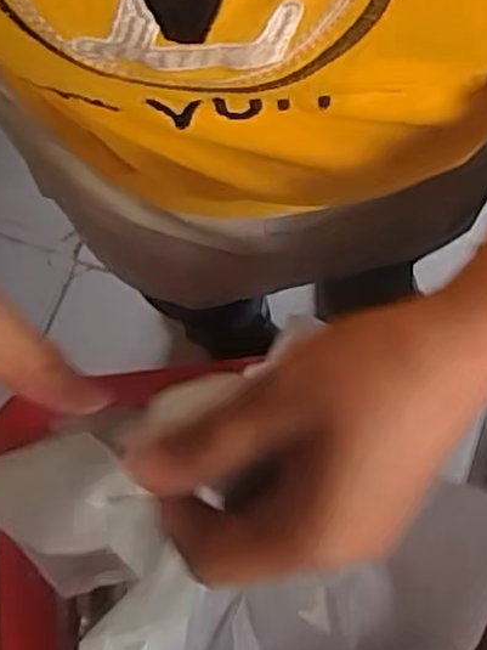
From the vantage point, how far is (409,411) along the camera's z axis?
22.9 cm

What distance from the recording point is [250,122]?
26.8 cm

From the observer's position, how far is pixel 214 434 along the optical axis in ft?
0.815

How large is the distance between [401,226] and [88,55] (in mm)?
437

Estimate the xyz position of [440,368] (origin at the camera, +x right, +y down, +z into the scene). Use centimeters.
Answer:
(5.7, 1.3, 22.9)

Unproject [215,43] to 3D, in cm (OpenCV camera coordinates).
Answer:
(-0.7, -7.3, 20.7)

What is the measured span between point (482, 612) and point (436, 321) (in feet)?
0.651

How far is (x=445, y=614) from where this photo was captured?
0.396 metres

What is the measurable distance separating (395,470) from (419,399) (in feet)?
0.074

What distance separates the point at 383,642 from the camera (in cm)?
40.0

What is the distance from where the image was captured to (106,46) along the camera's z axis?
0.698 ft

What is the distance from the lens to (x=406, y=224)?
0.622 metres

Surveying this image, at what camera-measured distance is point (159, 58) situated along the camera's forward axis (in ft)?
0.703

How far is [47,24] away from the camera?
0.209m

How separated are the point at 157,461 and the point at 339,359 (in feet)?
0.219

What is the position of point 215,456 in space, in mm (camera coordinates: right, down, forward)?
(-8, 40, 248)
